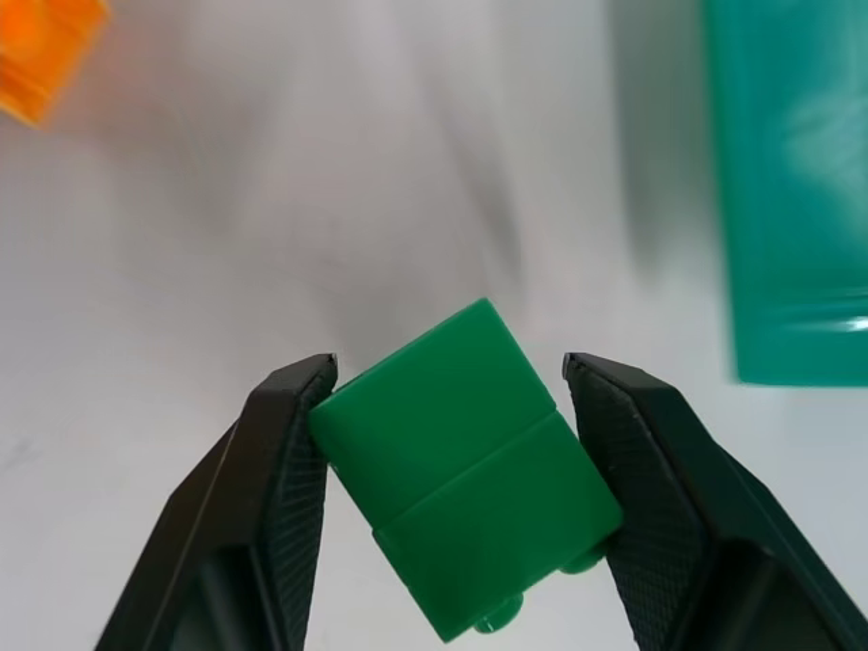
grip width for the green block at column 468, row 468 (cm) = 3.3
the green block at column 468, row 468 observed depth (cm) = 7.8
